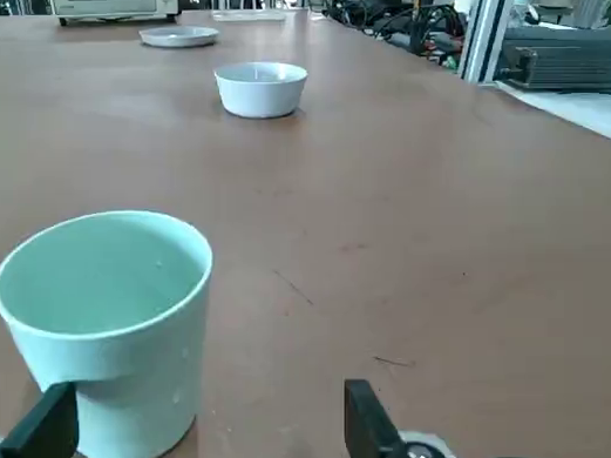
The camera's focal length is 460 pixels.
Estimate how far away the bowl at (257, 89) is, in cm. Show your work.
Actual size ≈ 10.1 cm
Edge pixels: (219, 90), (301, 90)
Apparent size = 301 - 219 = 82 px
Distance from the camera = focal length * actual size / apparent size = 460 * 10.1 / 82 = 56.7 cm
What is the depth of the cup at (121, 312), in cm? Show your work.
Actual size ≈ 9.6 cm
Edge pixels: (71, 220), (186, 430)
Apparent size = sqrt((186 - 71)^2 + (430 - 220)^2) = 239 px
Distance from the camera = focal length * actual size / apparent size = 460 * 9.6 / 239 = 18.5 cm
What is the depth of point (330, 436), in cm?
19.4
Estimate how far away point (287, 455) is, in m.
0.187
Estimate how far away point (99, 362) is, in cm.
13.3
